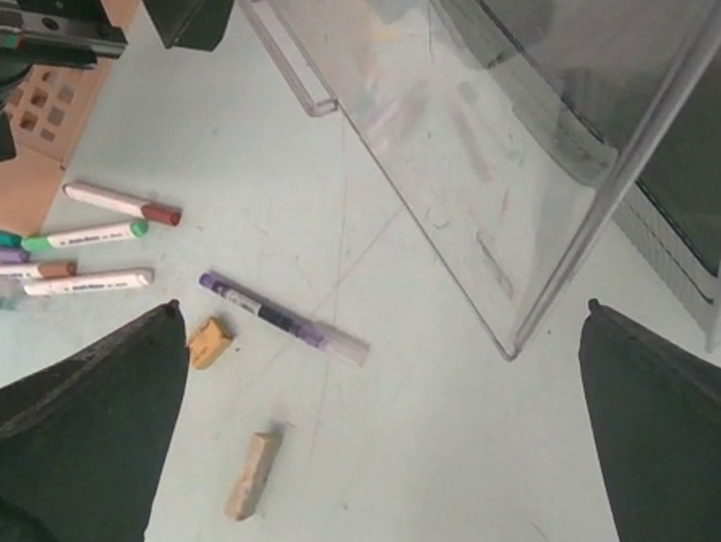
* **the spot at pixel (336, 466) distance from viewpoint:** 443 mm.
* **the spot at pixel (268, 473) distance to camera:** 460 mm.
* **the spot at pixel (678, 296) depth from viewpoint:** 367 mm.
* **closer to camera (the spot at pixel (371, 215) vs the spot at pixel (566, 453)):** The spot at pixel (566, 453).
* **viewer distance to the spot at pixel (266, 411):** 471 mm.
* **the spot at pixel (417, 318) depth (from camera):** 440 mm.
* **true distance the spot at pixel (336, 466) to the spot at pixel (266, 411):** 62 mm.
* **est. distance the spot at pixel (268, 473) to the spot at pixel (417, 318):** 140 mm.
